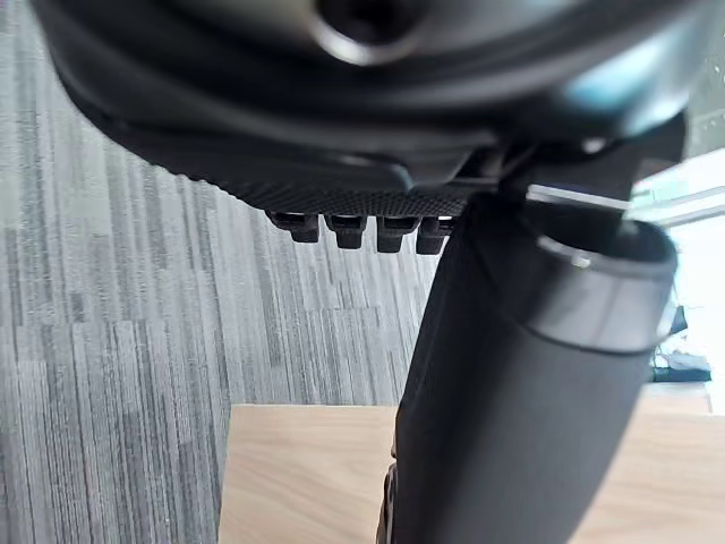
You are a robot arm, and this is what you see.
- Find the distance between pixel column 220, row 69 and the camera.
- From the look of it, pixel column 220, row 69 is 3.8 cm from the camera.
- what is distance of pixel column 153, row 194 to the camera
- Pixel column 153, row 194 has a depth from the camera of 64.4 cm.
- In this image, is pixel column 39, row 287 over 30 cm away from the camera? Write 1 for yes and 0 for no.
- 1
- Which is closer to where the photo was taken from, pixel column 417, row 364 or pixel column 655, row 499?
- In the depth comparison of pixel column 417, row 364 and pixel column 655, row 499, the closer one is pixel column 417, row 364.
